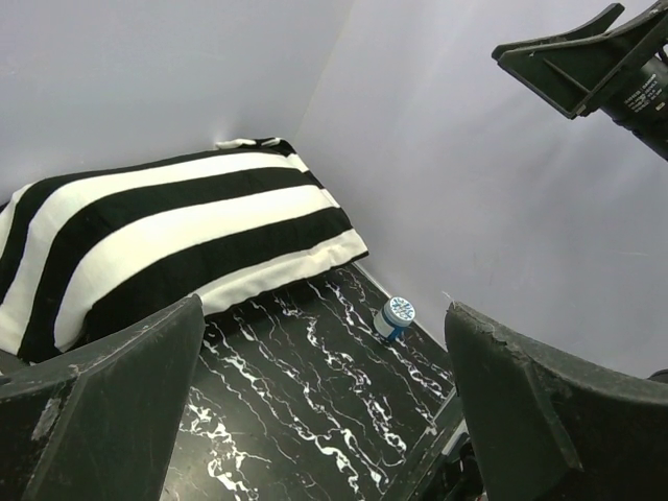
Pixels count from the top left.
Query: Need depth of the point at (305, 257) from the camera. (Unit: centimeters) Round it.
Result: Approx. 76 centimeters.
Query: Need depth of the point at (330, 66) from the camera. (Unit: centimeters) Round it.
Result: Approx. 95 centimeters.
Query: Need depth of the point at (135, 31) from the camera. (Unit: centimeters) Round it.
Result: Approx. 61 centimeters.
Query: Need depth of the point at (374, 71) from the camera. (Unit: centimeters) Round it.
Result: Approx. 88 centimeters.
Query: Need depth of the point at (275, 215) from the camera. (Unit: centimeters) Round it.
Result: Approx. 71 centimeters.
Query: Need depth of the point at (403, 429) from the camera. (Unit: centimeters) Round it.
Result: Approx. 73 centimeters.
